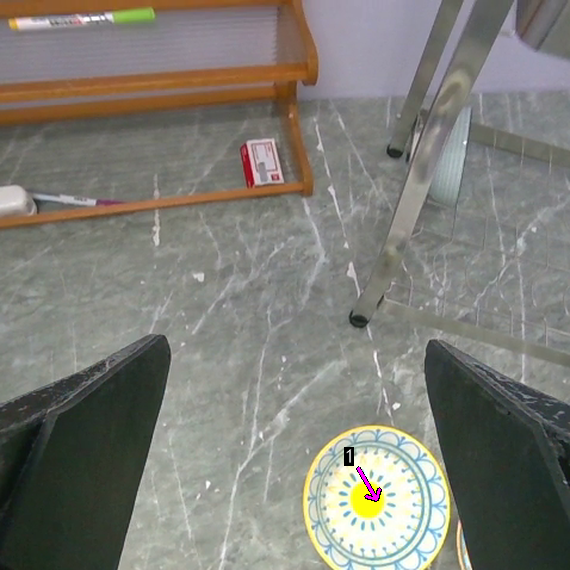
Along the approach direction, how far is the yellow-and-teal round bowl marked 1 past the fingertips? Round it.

Around 5 centimeters forward.

